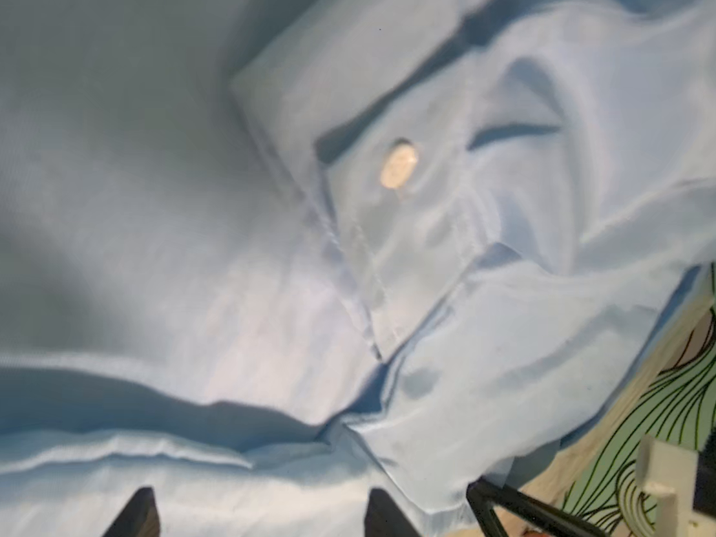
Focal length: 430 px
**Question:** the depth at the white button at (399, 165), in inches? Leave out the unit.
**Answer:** 4.7

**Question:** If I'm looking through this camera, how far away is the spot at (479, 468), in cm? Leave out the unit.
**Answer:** 31.3

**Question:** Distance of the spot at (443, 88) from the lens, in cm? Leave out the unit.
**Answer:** 11.5

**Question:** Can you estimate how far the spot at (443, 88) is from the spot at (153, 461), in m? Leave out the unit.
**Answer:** 0.129

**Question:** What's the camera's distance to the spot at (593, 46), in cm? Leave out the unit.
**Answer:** 13.2

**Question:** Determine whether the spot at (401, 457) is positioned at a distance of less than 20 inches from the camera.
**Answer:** Yes

